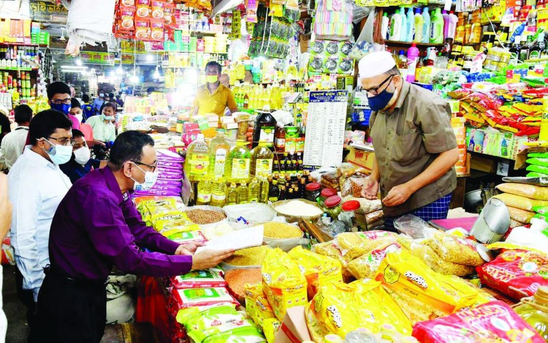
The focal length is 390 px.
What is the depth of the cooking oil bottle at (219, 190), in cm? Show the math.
Edge pixels: (220, 177), (218, 206)
Actual size ≈ 25.5 cm
Size in pixels = √((220 - 218)² + (206 - 177)²) = 29 px
Distance from the camera = focal length × actual size / size in pixels = 390 × 25.5 / 29 = 342.9 cm
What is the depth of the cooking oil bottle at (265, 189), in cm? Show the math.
Edge pixels: (265, 178), (263, 203)
Actual size ≈ 24.4 cm
Size in pixels = √((265 - 263)² + (203 - 178)²) = 25 px
Distance from the camera = focal length × actual size / size in pixels = 390 × 24.4 / 25 = 380.6 cm
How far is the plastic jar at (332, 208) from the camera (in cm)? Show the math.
Edge pixels: (332, 195), (332, 219)
Actual size ≈ 19.7 cm
Size in pixels = 219 - 195 = 24 px
Distance from the camera = focal length × actual size / size in pixels = 390 × 19.7 / 24 = 320.1 cm
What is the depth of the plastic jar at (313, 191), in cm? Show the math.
Edge pixels: (312, 182), (312, 201)
Actual size ≈ 19.9 cm
Size in pixels = 201 - 182 = 19 px
Distance from the camera = focal length × actual size / size in pixels = 390 × 19.9 / 19 = 408.5 cm
